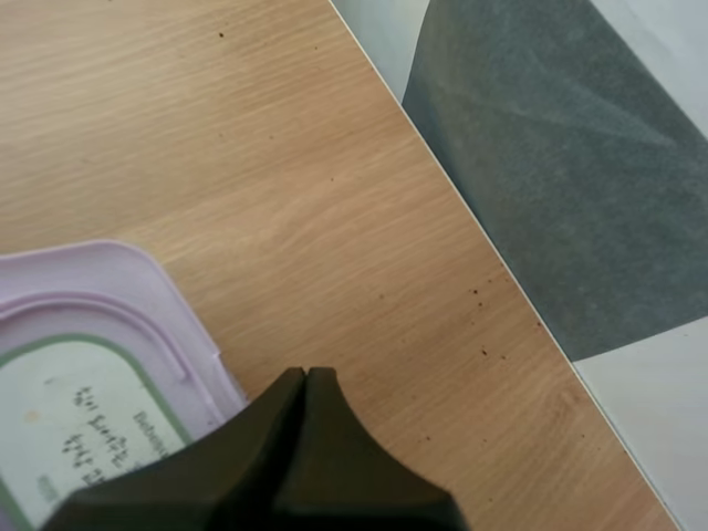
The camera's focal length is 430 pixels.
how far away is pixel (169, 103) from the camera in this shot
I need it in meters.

The depth is 0.177 meters.

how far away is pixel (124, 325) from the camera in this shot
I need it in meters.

The depth is 0.142 meters.

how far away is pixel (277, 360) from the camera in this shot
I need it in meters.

The depth is 0.153 meters.

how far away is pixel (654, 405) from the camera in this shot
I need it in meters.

The depth is 0.159 meters.

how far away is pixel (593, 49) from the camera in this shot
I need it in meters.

The depth is 0.136 meters.

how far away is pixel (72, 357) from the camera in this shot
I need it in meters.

The depth is 0.133 meters.

